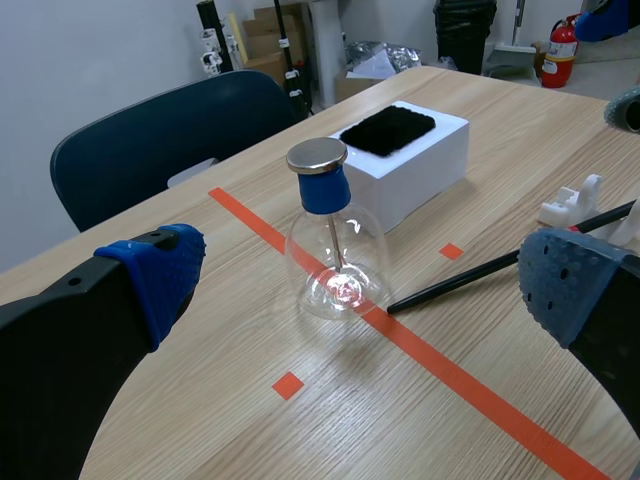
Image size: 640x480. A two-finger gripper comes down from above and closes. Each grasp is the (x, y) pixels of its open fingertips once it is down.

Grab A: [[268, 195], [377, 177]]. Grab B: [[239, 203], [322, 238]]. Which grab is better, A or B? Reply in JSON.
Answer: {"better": "A", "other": "misses"}

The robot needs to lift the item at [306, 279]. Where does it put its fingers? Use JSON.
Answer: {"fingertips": [[282, 201], [365, 185]]}

